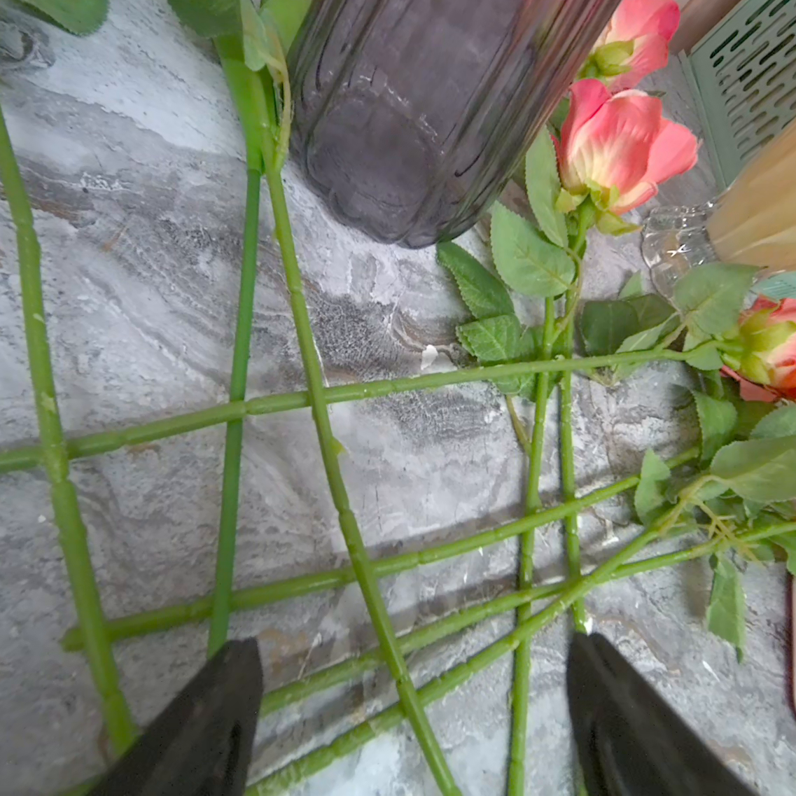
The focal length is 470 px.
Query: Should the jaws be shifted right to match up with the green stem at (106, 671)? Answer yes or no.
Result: no
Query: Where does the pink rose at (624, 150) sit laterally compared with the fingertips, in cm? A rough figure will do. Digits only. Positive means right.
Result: 10
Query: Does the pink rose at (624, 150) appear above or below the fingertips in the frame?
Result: above
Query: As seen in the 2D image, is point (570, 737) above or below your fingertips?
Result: below
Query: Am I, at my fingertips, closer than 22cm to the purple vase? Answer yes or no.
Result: yes
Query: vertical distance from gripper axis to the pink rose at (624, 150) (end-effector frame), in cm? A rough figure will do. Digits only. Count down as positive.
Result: -8
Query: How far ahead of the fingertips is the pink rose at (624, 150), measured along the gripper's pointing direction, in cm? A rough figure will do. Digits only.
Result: 19
